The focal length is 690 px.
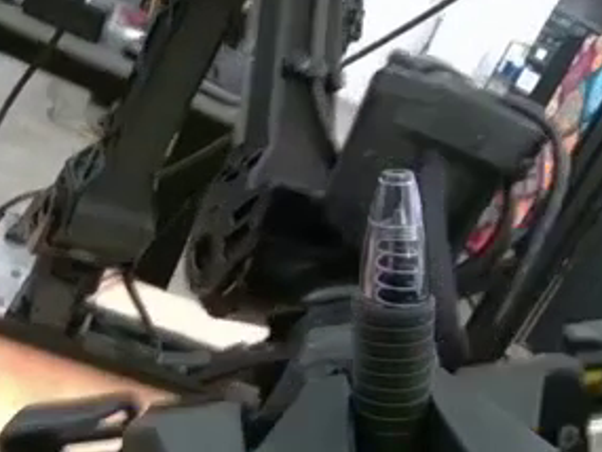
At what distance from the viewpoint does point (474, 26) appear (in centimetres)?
482.5

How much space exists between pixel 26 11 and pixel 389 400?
1.102 metres

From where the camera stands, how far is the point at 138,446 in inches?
6.52

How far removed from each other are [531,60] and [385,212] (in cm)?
491.4

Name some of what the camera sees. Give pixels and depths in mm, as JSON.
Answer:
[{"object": "dark pen", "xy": [391, 339], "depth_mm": 86}]

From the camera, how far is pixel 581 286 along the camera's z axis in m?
3.562

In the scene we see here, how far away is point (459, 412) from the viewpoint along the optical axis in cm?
8.5

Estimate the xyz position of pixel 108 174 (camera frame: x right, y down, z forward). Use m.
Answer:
(-0.145, -0.038, 0.525)

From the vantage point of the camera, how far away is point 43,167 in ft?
10.273

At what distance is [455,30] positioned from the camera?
4.897 meters

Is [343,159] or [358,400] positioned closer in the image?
[358,400]

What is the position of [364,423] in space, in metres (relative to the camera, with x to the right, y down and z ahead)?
(0.008, 0.026, 0.088)

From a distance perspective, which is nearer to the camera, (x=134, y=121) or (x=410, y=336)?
(x=410, y=336)

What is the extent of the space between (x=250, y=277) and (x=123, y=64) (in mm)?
864

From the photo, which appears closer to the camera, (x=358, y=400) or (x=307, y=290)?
(x=358, y=400)

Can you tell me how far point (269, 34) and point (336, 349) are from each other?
19.4 centimetres

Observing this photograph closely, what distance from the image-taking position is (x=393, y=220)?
0.090 meters

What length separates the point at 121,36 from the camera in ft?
3.610
